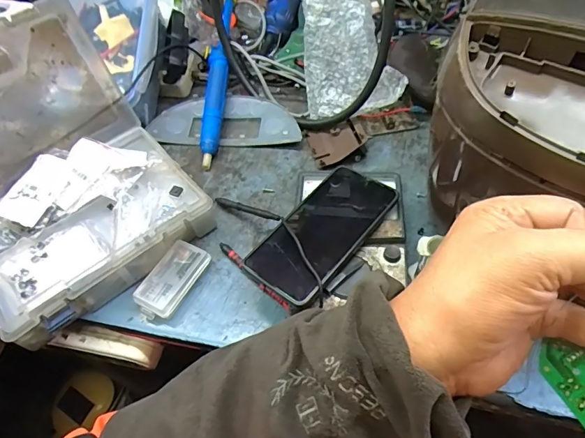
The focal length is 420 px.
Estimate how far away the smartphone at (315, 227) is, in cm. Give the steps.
Edges: (368, 177), (270, 288)
Real size parallel to the image plane ≈ 14.3 cm
Apparent size = √((368 - 270)² + (288 - 177)²) = 148 px
Distance = focal length × real size / apparent size = 420 × 14.3 / 148 = 40.6 cm
